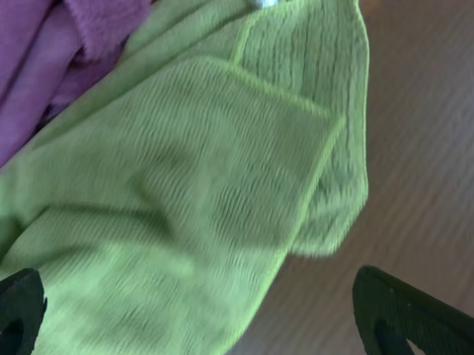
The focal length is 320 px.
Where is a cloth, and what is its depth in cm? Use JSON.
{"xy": [189, 177], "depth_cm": 13.4}
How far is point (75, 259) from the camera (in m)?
0.137
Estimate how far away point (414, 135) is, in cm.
16.2
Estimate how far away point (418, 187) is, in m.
0.159
